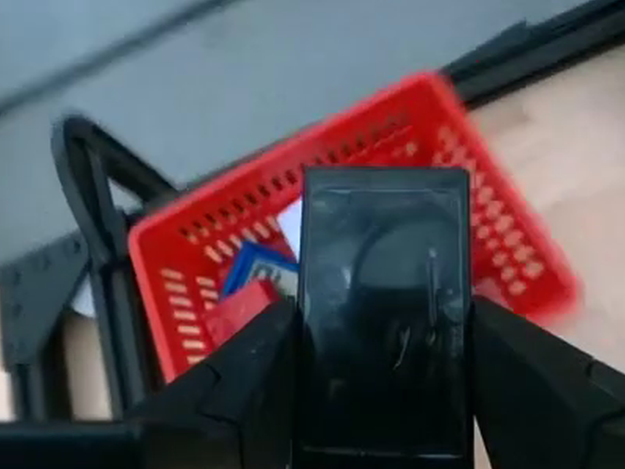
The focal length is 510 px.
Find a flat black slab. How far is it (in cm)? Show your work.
Location: (387, 322)
Edge pixels: (302, 327), (468, 327)
Apparent span = 468 - 302 = 166 px
Real span: about 3.1 cm
Distance = focal length * real span / apparent span = 510 * 3.1 / 166 = 9.5 cm
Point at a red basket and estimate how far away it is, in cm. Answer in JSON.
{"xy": [490, 236], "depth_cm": 19.5}
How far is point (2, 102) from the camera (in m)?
1.492
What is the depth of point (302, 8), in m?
1.304
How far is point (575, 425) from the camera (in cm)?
6.2
